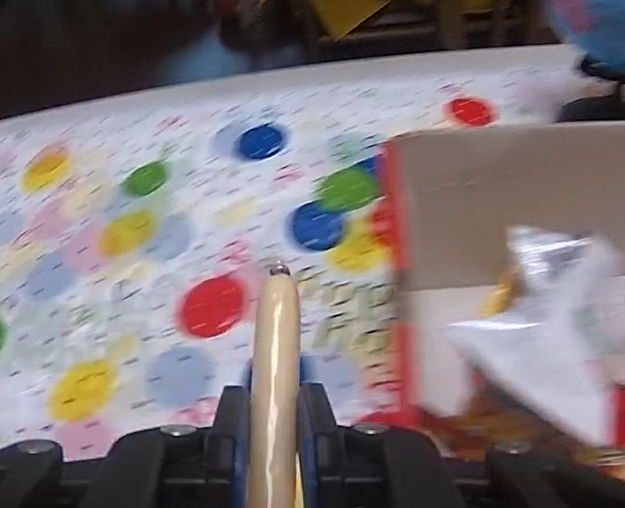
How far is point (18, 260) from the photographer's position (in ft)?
1.499

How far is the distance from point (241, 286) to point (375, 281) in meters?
0.084

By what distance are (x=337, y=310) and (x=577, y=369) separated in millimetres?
179

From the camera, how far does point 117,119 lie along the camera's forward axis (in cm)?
59.1

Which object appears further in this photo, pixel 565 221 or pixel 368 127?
pixel 368 127

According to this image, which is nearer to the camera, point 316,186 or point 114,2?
point 316,186

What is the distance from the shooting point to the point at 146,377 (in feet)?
1.197

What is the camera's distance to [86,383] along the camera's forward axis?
365 millimetres

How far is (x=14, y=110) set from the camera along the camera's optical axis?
223.0cm

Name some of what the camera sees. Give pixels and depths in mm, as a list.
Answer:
- red box [596, 176]: 329 mm
- sausage stick [272, 395]: 124 mm

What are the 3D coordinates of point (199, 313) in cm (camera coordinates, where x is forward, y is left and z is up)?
(39.8, 6.9, -3.6)

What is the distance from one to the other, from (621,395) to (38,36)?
309.5cm

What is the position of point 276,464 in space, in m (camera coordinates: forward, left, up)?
(0.114, 0.006, -0.038)

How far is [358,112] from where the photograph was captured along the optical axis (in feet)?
1.790

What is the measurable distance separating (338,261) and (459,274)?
8.0 cm

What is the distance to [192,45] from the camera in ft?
7.985

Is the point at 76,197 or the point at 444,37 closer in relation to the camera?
the point at 76,197

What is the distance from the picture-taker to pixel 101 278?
1.412 feet
